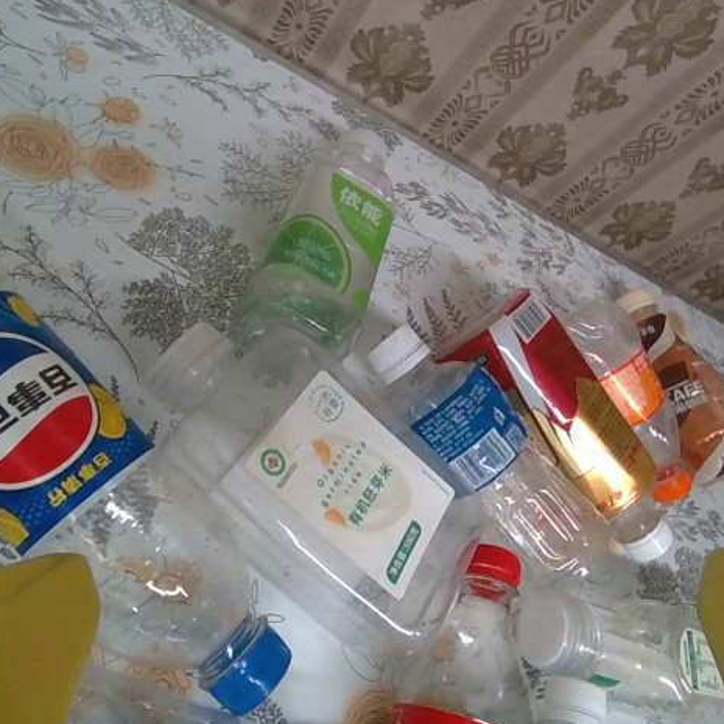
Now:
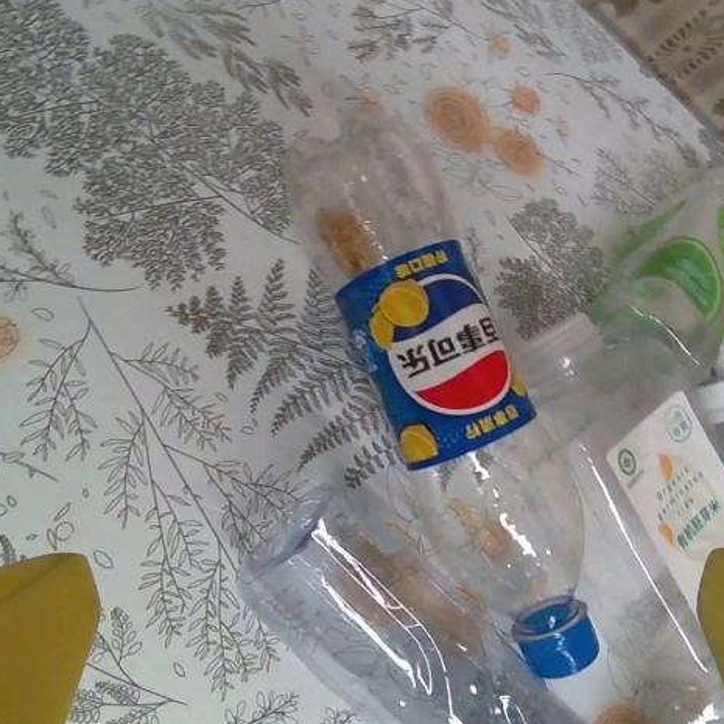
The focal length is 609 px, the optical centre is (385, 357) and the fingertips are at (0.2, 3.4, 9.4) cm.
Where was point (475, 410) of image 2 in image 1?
[54, 473]
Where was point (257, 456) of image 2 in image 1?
out of view
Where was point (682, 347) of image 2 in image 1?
[317, 326]
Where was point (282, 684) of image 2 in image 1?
out of view
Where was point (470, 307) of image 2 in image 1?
[25, 362]
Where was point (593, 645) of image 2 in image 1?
[283, 656]
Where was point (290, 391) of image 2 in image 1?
out of view
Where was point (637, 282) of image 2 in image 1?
[263, 272]
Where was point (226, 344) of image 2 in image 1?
out of view
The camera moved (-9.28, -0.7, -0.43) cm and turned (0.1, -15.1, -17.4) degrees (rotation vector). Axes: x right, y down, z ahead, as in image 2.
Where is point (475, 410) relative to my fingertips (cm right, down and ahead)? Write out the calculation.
In image 1: (54, 473)
Lens distortion: small
Without the rotation = (54, 473) rotated by (-0.1, 15.1, 17.4) degrees = (221, 391)
Shift in x = 221 - 475 = -254 px
Pixels from centre = 221 - 385 = -164 px
Depth = (focal length * move right - pixels from centre * move ahead) / shift = (609 * (-9.28) - (-164) * (-0.43)) / (-254) = (-5651.52 - 70.52) / (-254) = -5722.04 / (-254) = 22.5 cm
Right of the camera = (x - centre x) * depth / focal length = (475 - 385) * 22.5 / 609 = 3.3 cm
Down from the camera = (y - centre y) * depth / focal length = (410 - 357) * 22.5 / 609 = 2.0 cm
Offset = (right, down, depth) - fingertips = (3.3, 2.0, 22.5) - (0.2, 3.4, 9.4) = (3.1, -1.4, 13.1) cm
Between the fingers? no
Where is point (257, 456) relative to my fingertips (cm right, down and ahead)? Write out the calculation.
In image 1: out of view, so can't triangulate
Depth: about 24.3 cm
Right of the camera = (x - centre x) * depth / focal length = (257 - 385) * 24.3 / 609 = -5.1 cm
Down from the camera = (y - centre y) * depth / focal length = (456 - 357) * 24.3 / 609 = 4.0 cm
Offset = (right, down, depth) - fingertips = (-5.1, 4.0, 24.3) - (0.2, 3.4, 9.4) = (-5.3, 0.6, 14.9) cm
Between the fingers? no
